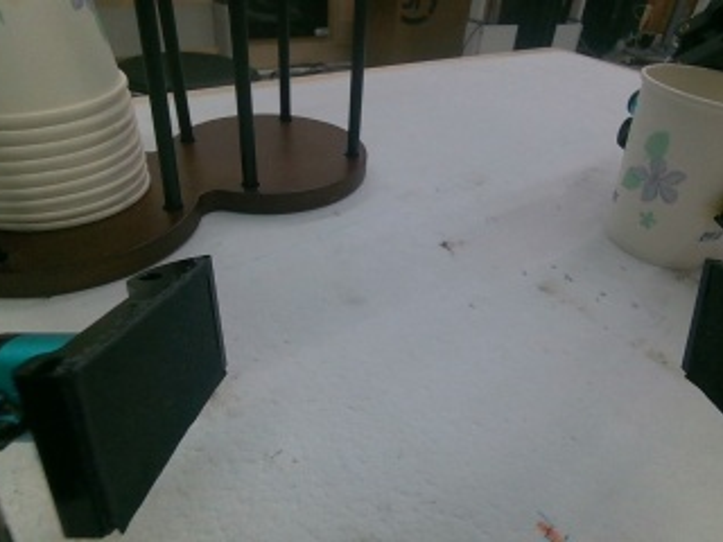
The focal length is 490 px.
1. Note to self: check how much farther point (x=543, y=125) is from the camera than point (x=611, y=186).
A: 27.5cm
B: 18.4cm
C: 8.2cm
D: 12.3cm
C
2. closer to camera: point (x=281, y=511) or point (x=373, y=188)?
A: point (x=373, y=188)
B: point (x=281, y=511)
B
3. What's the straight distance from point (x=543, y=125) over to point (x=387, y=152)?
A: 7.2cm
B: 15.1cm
B
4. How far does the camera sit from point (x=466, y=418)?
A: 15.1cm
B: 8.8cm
A
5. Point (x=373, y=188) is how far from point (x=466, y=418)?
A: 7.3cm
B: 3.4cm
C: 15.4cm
C
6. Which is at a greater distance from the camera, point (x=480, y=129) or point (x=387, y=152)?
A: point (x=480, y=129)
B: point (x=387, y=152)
A
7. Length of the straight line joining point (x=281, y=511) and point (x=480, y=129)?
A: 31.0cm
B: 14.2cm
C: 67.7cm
A
